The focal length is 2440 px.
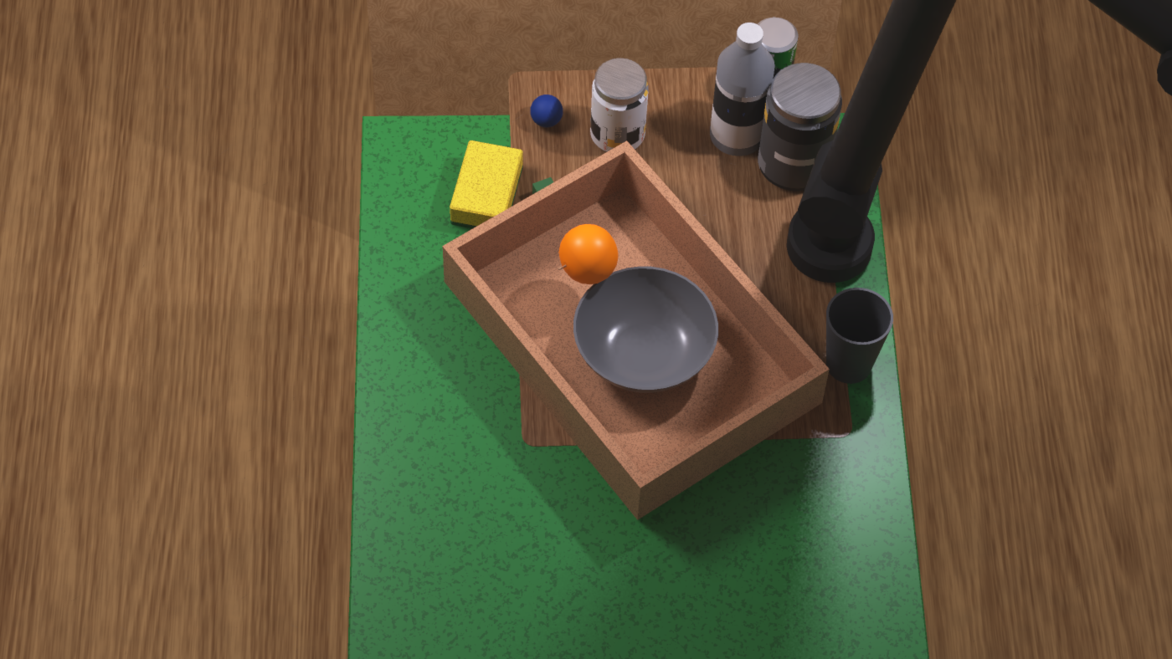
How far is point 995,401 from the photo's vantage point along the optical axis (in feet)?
12.096

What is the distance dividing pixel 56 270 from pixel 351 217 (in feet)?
1.513

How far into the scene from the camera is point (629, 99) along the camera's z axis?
2.853 m

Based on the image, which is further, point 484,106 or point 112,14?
point 112,14

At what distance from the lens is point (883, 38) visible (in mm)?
2509

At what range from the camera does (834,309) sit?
2735 mm

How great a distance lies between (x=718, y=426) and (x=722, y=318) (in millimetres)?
143

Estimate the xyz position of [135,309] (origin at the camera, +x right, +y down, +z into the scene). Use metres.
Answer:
(-0.690, -0.030, 3.737)

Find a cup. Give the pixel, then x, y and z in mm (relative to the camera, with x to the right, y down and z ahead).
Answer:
(855, 333), at (308, 4, 2787)

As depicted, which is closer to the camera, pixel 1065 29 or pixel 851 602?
pixel 851 602

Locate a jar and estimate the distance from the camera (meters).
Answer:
(798, 123), 2.807 meters

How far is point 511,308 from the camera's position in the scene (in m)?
2.822

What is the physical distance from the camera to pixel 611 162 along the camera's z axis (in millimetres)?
2853

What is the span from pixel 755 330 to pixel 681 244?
141 millimetres

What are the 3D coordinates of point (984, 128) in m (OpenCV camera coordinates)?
(0.645, -0.326, 3.956)

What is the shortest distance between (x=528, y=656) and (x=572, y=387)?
333mm

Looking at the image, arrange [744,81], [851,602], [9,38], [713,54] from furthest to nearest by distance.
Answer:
[9,38]
[713,54]
[744,81]
[851,602]

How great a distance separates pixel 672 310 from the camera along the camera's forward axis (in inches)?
110.60

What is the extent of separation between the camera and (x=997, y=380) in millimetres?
3706
